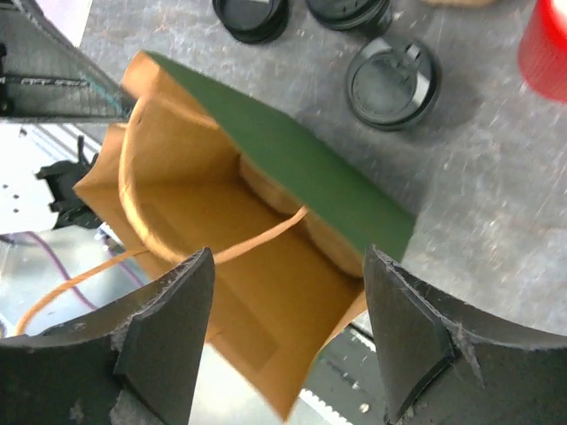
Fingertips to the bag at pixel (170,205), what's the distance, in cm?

21

